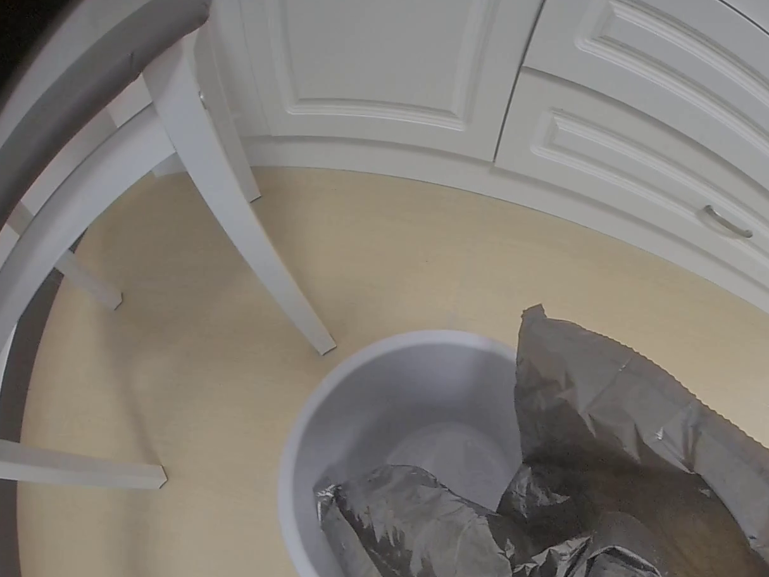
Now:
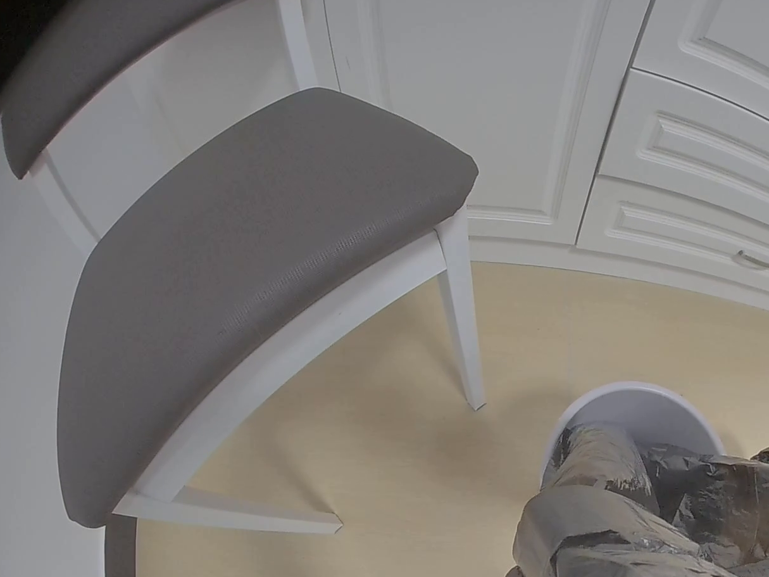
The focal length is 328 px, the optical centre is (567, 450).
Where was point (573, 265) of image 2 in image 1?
[493, 190]
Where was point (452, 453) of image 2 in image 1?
[285, 407]
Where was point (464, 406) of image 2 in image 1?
[310, 348]
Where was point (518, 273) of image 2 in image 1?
[422, 193]
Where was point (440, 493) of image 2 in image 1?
[264, 456]
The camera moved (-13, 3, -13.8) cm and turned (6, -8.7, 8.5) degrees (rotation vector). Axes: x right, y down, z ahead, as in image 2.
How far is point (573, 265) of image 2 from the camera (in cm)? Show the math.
Match in image 1: (493, 190)
Lens distortion: too large to triangulate
Depth ~ 68.1 cm
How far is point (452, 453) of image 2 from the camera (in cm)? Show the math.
Match in image 1: (285, 407)
Lens distortion: too large to triangulate
Depth ~ 55.7 cm
